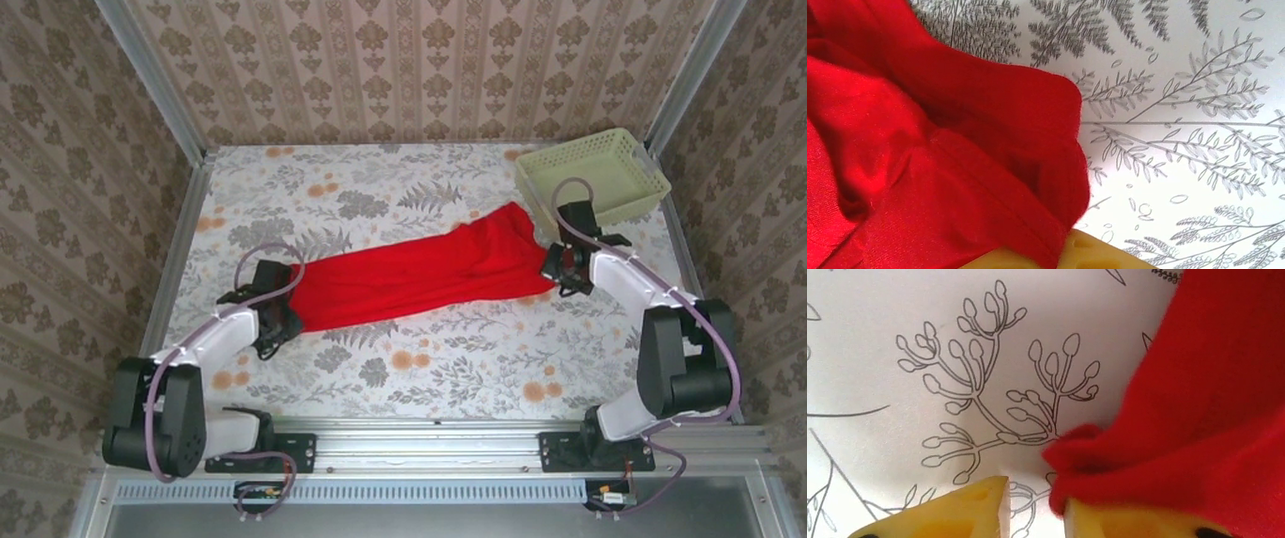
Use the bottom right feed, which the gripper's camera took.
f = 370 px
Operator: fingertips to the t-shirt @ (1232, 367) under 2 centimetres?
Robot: no
